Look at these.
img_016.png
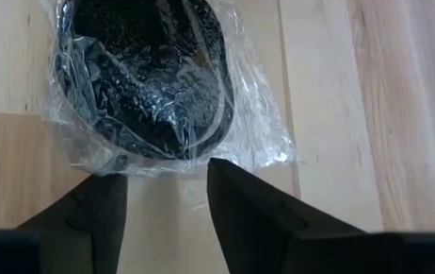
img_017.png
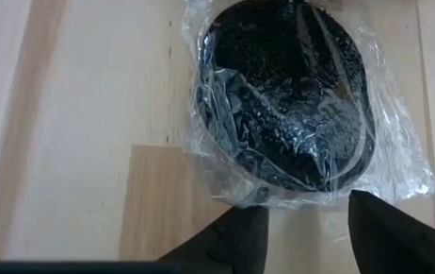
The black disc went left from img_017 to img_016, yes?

yes

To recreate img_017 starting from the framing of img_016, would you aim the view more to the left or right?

left

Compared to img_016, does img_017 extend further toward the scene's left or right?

left

